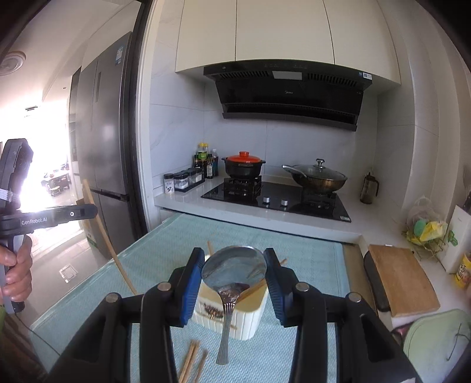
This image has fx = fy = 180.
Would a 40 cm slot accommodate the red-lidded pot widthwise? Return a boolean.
True

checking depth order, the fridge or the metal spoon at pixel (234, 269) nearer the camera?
The closer one is the metal spoon.

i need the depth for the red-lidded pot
Looks like 94.4 cm.

